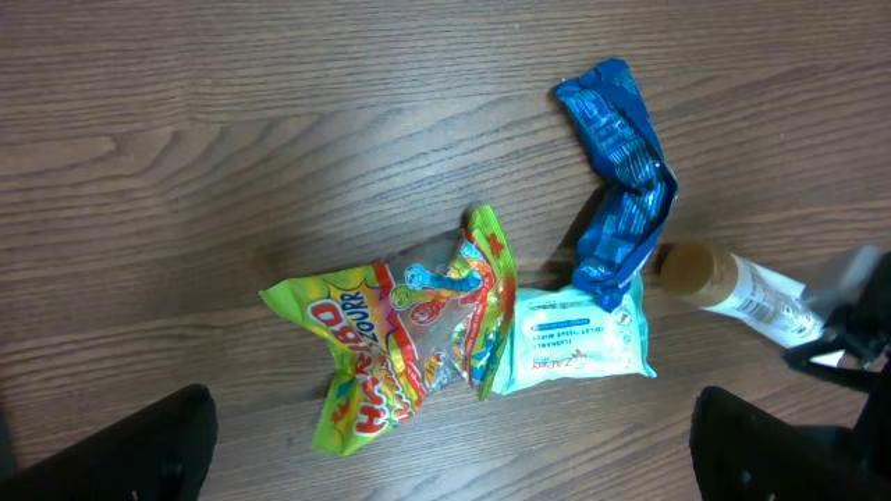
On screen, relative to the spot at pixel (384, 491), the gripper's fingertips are higher.
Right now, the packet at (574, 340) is 25.7 cm from the gripper tips.
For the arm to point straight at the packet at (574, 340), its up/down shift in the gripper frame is 13.2 cm down.
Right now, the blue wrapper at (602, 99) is 28.4 cm from the gripper tips.
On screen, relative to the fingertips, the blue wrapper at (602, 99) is higher.
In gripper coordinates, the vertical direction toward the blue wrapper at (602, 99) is up.
